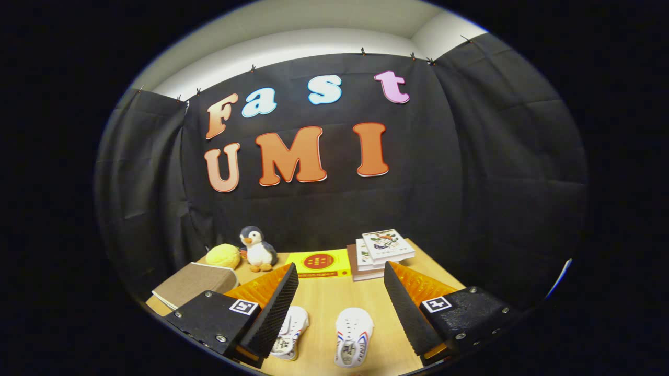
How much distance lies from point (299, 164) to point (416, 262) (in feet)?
2.400

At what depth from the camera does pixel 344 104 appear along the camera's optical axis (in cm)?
77.9

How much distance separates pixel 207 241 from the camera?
3.074ft

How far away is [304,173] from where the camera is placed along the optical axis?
0.828 m

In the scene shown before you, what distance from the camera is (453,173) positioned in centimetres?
81.0

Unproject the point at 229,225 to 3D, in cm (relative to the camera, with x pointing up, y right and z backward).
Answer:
(-23.0, -71.5, -92.0)

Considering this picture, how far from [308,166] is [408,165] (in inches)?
20.16

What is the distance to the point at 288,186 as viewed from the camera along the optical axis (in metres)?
0.844

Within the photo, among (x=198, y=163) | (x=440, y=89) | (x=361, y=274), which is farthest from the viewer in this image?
(x=198, y=163)

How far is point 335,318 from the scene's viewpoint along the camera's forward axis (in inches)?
13.49

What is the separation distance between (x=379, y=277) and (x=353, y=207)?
43.4 centimetres

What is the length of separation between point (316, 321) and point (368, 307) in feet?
0.495

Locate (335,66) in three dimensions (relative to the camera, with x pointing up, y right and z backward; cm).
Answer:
(87.4, -3.1, -74.2)

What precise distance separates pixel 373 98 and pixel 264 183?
781mm

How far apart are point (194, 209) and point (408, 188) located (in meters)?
1.392

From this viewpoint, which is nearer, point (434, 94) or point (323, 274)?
point (323, 274)

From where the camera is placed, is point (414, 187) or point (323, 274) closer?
point (323, 274)

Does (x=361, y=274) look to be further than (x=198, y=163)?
No

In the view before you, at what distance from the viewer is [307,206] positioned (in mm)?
862

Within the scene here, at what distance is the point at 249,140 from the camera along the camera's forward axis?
80.0cm

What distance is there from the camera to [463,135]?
2.445ft

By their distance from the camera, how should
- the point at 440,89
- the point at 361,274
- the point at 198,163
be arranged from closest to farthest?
1. the point at 361,274
2. the point at 440,89
3. the point at 198,163

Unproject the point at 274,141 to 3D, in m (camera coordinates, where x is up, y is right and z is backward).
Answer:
(0.315, -0.339, -0.799)
